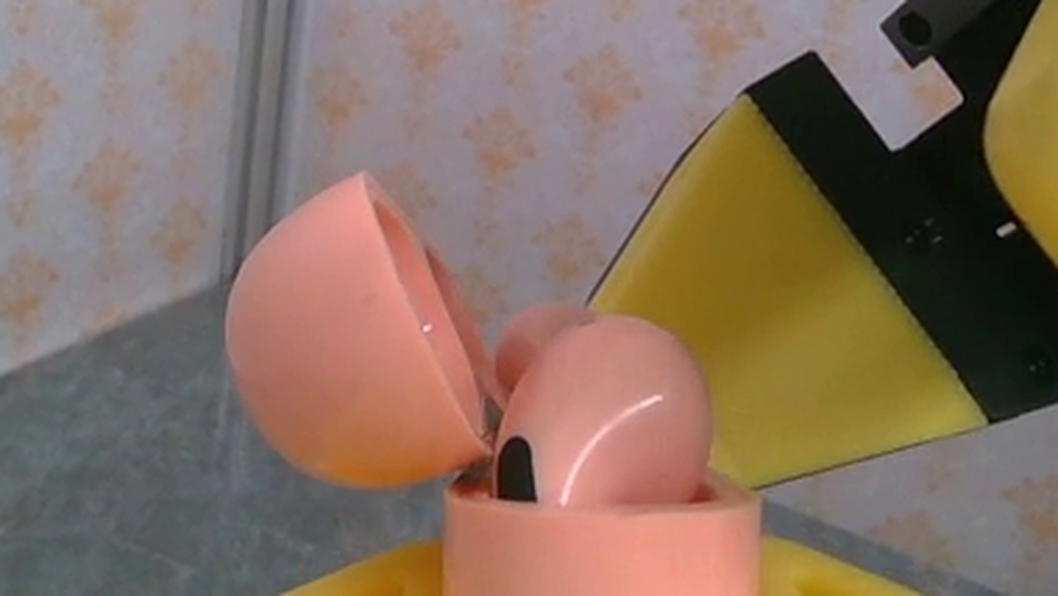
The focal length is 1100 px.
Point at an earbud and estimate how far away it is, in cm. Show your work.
Location: (611, 416)
Edges: (505, 410), (708, 410)
Size in pixels = 708 - 505 = 203 px
Physical size ~ 1.5 cm
Depth = focal length * physical size / size in pixels = 1100 * 1.5 / 203 = 8.1 cm
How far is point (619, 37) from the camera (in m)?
0.74
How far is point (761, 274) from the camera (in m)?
0.15
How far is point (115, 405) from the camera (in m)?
0.67
